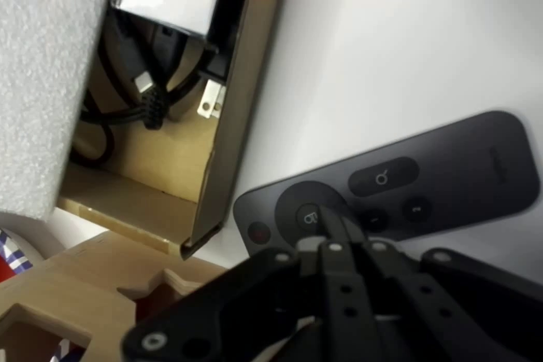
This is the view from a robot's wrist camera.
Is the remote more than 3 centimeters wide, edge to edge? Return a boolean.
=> True
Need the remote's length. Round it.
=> 14 centimeters.
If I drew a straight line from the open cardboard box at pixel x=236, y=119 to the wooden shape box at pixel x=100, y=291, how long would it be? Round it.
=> 10 centimeters.
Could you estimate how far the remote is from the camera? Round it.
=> 17 centimeters.
